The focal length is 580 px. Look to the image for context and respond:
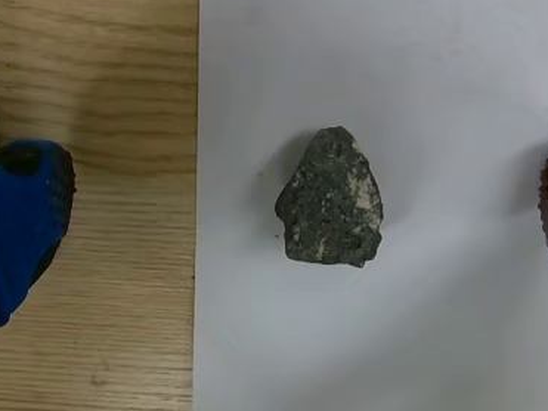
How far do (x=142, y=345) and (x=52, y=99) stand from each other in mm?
65

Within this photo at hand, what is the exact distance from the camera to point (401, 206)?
4.89 inches

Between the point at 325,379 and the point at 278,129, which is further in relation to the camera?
the point at 325,379

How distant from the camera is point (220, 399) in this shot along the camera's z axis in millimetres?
152

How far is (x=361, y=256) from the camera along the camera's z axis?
110 millimetres

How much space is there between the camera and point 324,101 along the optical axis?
113mm

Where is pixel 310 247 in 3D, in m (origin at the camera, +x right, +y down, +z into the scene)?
(0.007, 0.008, 0.108)

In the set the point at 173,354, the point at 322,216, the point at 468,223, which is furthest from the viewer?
the point at 173,354

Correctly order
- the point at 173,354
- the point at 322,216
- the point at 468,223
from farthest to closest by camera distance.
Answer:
the point at 173,354 > the point at 468,223 > the point at 322,216

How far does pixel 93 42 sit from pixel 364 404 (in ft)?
0.358

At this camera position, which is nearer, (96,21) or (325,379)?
(96,21)

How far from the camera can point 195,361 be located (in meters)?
0.146

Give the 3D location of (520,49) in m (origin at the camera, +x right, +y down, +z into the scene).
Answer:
(0.046, -0.029, 0.107)

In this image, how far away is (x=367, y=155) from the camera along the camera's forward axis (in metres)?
0.118

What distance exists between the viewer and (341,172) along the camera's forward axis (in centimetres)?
10.4

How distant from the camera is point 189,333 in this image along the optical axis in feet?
0.468

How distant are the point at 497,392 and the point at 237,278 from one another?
0.072m

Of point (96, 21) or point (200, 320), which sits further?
point (200, 320)

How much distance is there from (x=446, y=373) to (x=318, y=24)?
0.300 feet

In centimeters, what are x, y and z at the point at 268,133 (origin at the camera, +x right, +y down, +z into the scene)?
(-0.1, -1.4, 11.7)

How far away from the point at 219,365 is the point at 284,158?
0.191 ft

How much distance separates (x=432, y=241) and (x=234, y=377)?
2.36 inches

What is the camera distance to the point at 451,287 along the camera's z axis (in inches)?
5.28
